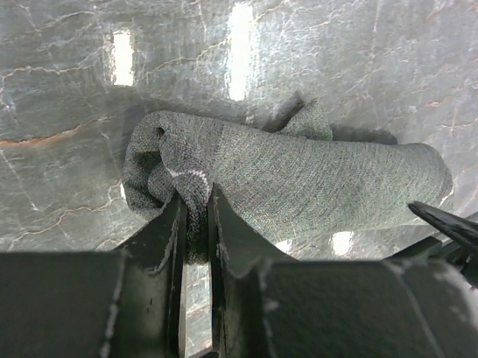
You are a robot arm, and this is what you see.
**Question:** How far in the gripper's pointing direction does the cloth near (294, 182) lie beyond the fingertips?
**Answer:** About 0.014 m.

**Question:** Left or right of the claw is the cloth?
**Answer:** Right, no doubt.

